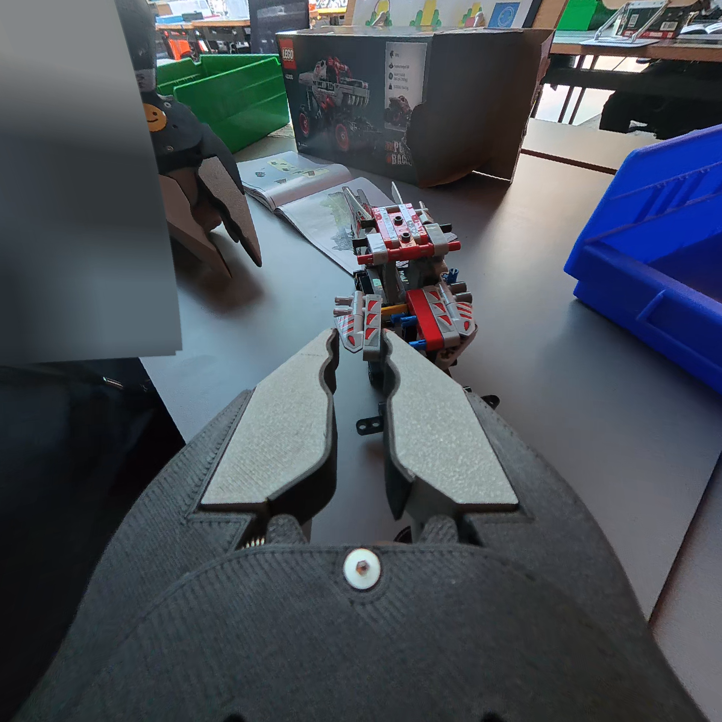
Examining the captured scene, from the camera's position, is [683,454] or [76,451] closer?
[683,454]

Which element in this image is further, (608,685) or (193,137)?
(193,137)

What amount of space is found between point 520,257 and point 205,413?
31.0 centimetres

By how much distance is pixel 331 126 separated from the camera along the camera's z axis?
44.8 centimetres

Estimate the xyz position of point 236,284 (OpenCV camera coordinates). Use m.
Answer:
(-0.122, -0.075, 0.297)

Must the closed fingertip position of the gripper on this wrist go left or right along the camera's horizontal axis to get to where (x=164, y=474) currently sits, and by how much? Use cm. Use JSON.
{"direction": "left", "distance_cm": 4.5}

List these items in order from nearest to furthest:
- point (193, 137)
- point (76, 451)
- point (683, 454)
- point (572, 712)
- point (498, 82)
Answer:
1. point (572, 712)
2. point (683, 454)
3. point (76, 451)
4. point (193, 137)
5. point (498, 82)

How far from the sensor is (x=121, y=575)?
0.171 feet

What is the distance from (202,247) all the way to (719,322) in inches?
13.88

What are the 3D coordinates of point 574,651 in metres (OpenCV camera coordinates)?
(0.029, 0.040, 0.041)

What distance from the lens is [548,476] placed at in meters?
0.069

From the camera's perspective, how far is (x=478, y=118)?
35.1 centimetres

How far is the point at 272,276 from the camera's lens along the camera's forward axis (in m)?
0.302

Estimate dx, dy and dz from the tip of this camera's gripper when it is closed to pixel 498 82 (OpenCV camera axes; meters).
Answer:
(0.147, -0.283, 0.170)

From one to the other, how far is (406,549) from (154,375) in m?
0.243

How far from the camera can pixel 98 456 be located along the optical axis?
0.230m

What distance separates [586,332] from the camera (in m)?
0.231

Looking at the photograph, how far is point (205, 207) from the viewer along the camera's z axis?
0.292 meters

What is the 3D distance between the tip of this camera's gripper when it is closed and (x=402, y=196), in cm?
32.0

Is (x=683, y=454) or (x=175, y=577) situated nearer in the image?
(x=175, y=577)

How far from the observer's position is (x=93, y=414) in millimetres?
243

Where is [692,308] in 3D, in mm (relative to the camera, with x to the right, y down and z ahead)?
(189, -30, 173)

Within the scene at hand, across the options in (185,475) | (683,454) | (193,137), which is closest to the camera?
(185,475)

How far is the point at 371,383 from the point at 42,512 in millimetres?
216

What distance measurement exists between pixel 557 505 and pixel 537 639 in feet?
0.091

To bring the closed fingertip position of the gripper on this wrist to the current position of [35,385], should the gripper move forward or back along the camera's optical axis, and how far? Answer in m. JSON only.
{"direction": "forward", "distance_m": 0.065}

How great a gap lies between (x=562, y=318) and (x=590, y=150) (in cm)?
39.8
